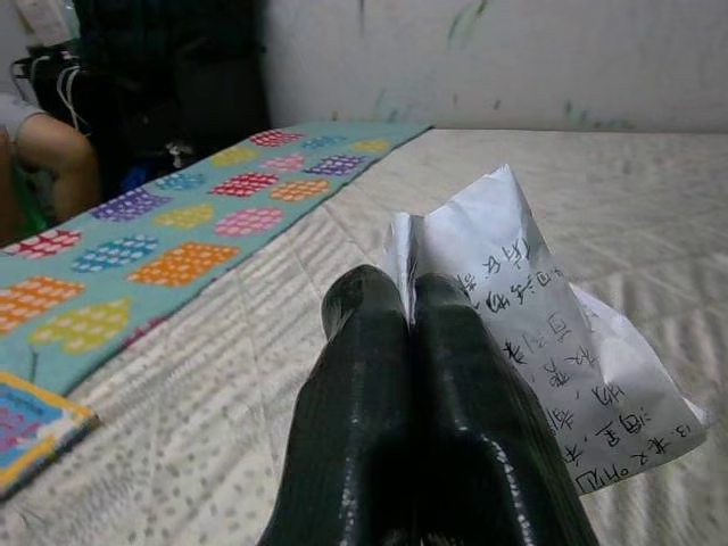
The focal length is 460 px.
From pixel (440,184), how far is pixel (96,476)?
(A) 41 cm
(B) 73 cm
B

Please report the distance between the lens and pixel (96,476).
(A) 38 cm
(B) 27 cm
A

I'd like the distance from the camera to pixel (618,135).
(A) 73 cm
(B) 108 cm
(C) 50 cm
B

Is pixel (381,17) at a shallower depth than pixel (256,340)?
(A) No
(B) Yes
A

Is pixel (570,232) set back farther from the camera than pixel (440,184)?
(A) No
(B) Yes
A

